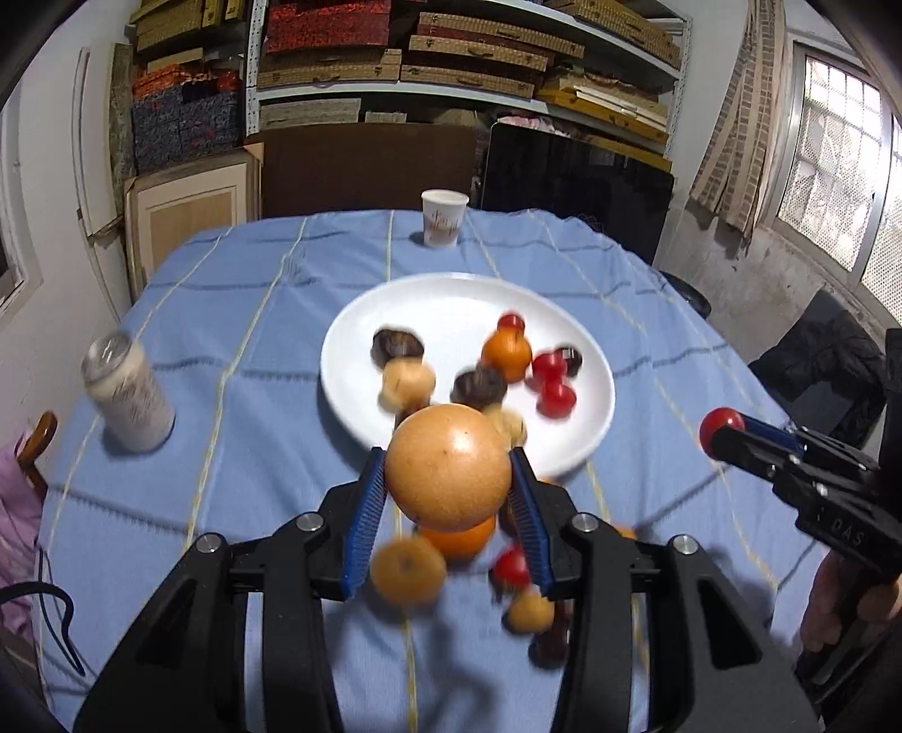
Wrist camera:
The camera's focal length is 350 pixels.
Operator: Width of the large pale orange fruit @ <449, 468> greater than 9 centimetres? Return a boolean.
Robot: false
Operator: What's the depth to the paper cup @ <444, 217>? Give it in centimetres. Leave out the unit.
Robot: 48.6
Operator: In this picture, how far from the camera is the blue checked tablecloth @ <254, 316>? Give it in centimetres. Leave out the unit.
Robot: 35.2
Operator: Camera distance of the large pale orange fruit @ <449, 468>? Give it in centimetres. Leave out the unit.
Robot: 10.0
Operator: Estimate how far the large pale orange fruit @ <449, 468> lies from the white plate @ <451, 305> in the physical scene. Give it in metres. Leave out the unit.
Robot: 0.293
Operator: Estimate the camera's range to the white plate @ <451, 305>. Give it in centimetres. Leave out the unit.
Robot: 37.5
